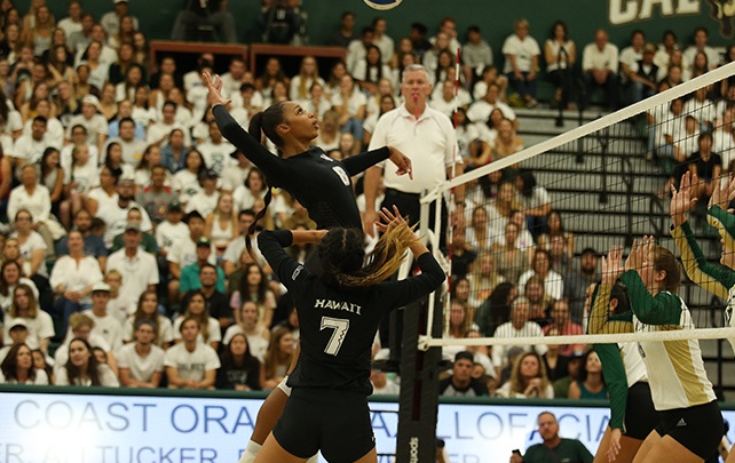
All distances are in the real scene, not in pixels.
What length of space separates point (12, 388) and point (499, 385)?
5.34 m

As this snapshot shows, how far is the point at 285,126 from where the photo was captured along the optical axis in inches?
289

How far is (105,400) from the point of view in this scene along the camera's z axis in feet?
39.1

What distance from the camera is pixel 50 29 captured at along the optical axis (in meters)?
20.6

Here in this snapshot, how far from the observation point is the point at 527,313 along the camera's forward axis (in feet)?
42.4

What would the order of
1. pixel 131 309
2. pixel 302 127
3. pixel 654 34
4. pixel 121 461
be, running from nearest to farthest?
pixel 302 127
pixel 121 461
pixel 131 309
pixel 654 34

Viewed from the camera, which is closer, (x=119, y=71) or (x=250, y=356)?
(x=250, y=356)

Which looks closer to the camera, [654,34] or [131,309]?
[131,309]

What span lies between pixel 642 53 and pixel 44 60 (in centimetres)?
1052

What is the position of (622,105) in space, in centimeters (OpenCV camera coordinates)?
(453, -224, 2165)

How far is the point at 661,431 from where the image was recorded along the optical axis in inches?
295

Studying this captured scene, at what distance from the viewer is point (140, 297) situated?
14.1 m

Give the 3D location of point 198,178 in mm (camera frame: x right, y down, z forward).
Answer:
(-2360, -736, 17085)

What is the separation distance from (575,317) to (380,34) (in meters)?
8.36

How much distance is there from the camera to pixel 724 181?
283 inches

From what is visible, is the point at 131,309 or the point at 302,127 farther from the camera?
the point at 131,309

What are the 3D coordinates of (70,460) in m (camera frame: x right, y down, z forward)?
(-2.87, 2.21, 11.82)

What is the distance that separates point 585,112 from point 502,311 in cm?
865

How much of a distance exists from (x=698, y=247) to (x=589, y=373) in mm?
6213

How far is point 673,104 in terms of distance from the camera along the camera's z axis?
1559 cm

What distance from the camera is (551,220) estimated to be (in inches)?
542

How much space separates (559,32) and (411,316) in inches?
569

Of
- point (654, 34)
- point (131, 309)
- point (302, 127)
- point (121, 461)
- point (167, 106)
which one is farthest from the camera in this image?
point (654, 34)
